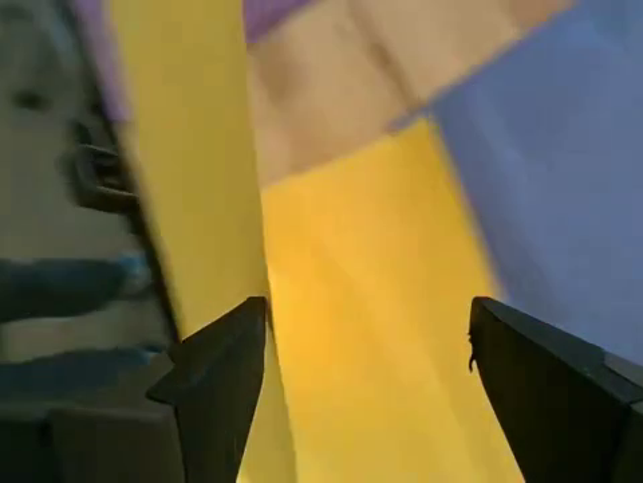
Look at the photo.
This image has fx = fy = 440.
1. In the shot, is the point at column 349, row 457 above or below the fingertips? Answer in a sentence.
The point at column 349, row 457 appears below the fingertips in the shot.
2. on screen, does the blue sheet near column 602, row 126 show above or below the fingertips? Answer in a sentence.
The blue sheet near column 602, row 126 appears above the fingertips in the 2D image.
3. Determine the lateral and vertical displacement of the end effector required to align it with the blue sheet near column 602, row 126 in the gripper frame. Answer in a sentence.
Slide 15.1 cm to the right and 3.0 cm up.
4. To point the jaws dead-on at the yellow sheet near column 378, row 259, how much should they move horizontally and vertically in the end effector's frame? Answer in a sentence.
The in-plane displacement from the gripper axis to the yellow sheet near column 378, row 259 amounts to 2.0 cm to the right and 5.9 cm down.
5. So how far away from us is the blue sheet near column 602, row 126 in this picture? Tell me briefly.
Roughly 25.9 cm.
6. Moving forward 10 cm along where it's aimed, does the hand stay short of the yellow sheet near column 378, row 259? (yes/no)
yes
